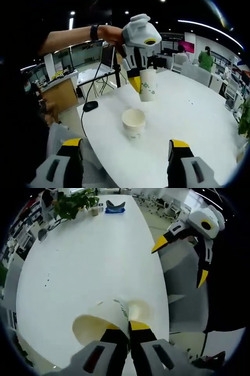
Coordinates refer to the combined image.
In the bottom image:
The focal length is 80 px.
Depth reading at the worktop at <90, 262>? [mm] Number only. -> 344
Find the depth of the point at <119, 272>. [mm] Number only. -> 345
What is the Euclidean distance between the point at <99, 244> and the point at <119, 272>? [mm] Number only. -> 197
